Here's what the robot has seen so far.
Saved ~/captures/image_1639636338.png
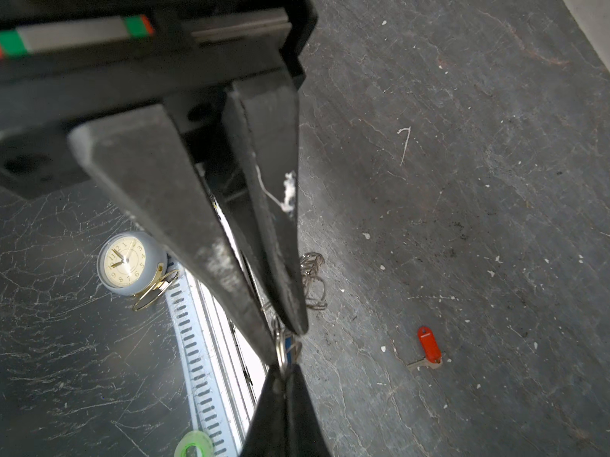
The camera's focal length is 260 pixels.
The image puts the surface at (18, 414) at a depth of 34cm.
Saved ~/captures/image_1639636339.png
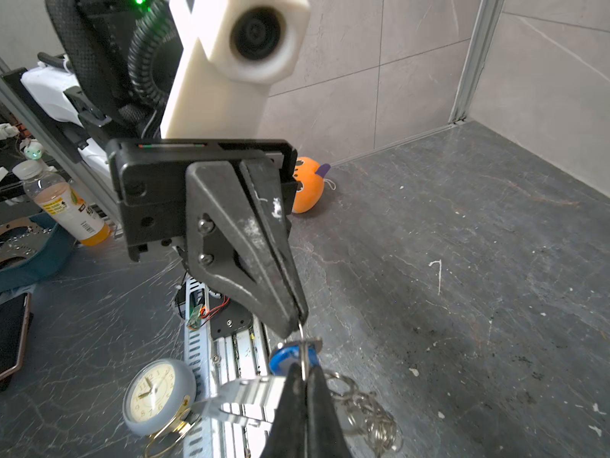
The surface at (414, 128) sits 81cm from the camera.
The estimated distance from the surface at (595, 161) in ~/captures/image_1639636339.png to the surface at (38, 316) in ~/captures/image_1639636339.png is 117cm.
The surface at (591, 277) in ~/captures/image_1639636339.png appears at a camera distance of 41cm.
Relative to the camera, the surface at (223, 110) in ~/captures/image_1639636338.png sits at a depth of 7cm.
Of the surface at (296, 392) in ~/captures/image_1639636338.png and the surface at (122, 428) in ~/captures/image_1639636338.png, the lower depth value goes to the surface at (296, 392) in ~/captures/image_1639636338.png.
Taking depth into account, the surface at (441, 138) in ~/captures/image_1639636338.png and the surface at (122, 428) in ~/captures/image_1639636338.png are 65cm apart.
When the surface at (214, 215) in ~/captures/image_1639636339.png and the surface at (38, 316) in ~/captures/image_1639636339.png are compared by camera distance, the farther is the surface at (38, 316) in ~/captures/image_1639636339.png.
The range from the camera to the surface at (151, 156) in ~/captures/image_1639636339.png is 11cm.
